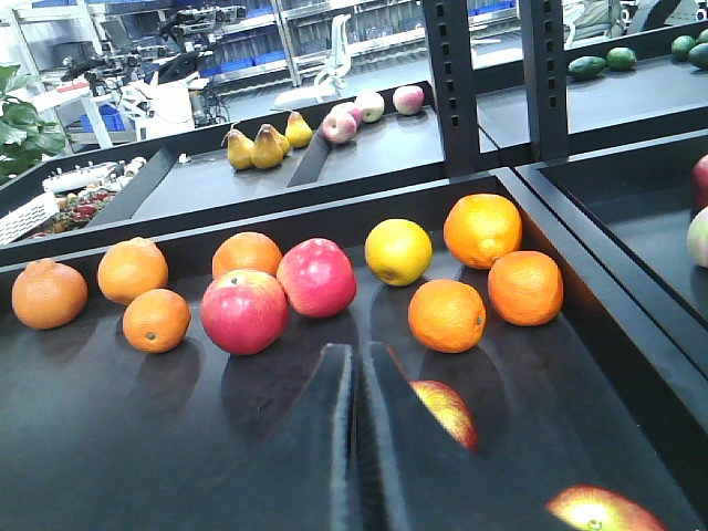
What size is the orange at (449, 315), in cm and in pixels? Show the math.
Actual size ~ 7.3 cm
Edges: (408, 315), (485, 315)
Size in pixels = 485 - 408 = 77 px
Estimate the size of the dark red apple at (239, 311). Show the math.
Actual size ~ 9.2 cm
Edges: (201, 311), (287, 311)
Size in pixels = 287 - 201 = 86 px
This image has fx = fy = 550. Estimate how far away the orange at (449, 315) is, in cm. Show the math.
Depth = focal length * actual size / size in pixels = 550 * 7.3 / 77 = 52.1 cm
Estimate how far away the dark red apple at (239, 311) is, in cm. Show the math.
Depth = focal length * actual size / size in pixels = 550 * 9.2 / 86 = 58.8 cm
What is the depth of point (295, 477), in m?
0.07
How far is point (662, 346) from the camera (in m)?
0.40
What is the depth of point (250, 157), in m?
1.31
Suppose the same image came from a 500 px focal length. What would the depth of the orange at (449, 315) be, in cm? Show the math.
Depth = focal length * actual size / size in pixels = 500 * 7.3 / 77 = 47.4 cm
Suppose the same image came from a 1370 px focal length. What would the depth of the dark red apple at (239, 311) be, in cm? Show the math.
Depth = focal length * actual size / size in pixels = 1370 * 9.2 / 86 = 146.6 cm
